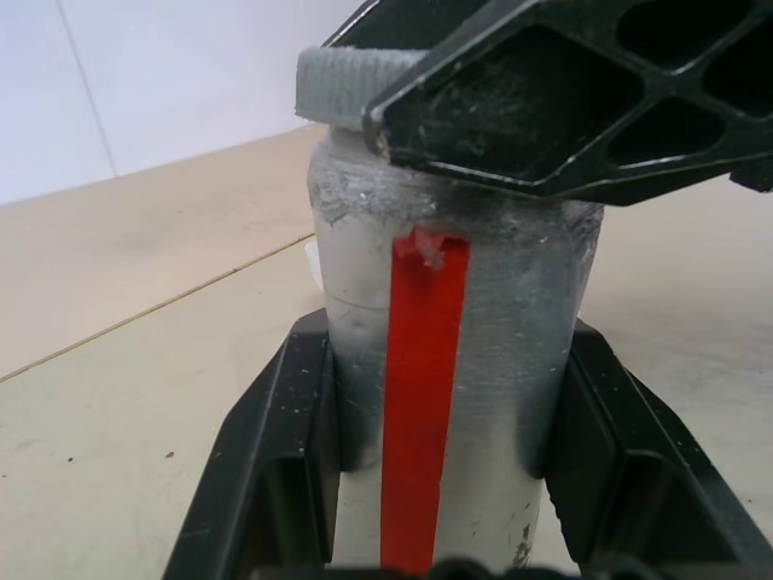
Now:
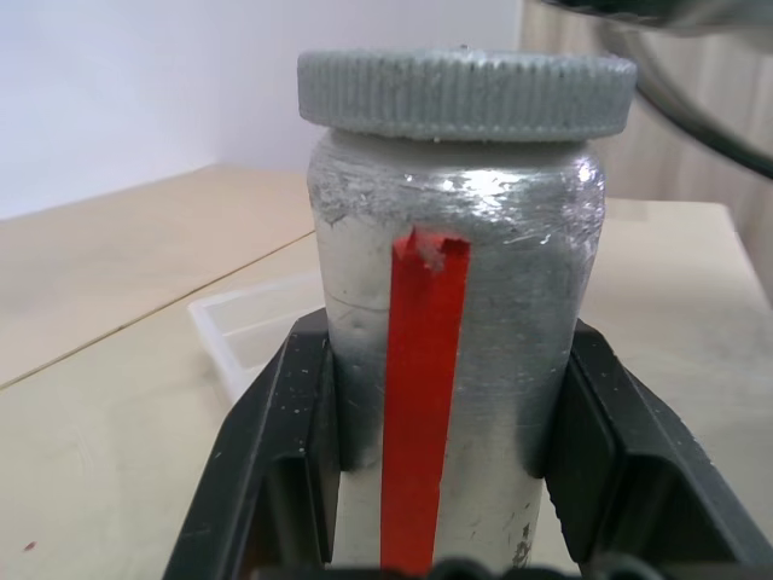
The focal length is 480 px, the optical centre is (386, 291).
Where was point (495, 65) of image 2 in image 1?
moved
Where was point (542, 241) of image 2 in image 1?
moved
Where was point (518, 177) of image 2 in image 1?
moved
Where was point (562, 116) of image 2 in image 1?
moved
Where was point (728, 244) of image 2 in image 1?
out of view
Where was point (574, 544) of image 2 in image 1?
on the gripper
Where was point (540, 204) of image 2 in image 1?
moved
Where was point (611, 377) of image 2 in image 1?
on the gripper
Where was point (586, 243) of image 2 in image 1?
on the gripper
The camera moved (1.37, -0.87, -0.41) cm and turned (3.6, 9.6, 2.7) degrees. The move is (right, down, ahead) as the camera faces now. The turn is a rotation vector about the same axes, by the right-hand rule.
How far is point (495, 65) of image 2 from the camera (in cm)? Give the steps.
Same point in image 1: it moved, so can't triangulate
Estimated depth ≈ 5.3 cm
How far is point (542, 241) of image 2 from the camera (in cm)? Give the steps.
Same point in image 1: it moved, so can't triangulate
Estimated depth ≈ 5.9 cm
